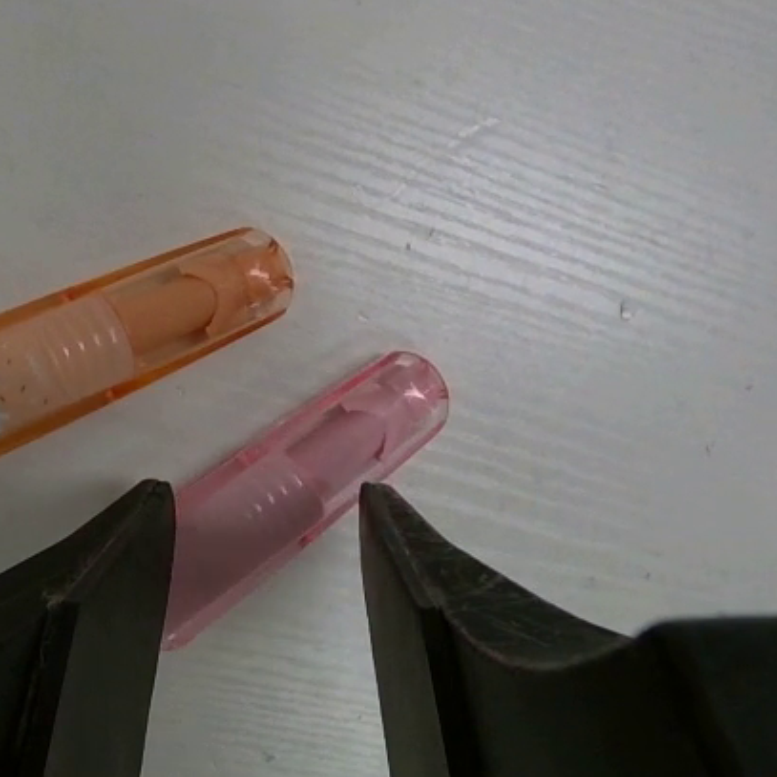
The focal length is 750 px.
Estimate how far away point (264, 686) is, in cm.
17.4
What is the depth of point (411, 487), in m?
0.174
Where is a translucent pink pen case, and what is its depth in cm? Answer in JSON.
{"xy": [308, 493], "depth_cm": 16.1}
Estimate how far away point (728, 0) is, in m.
0.173
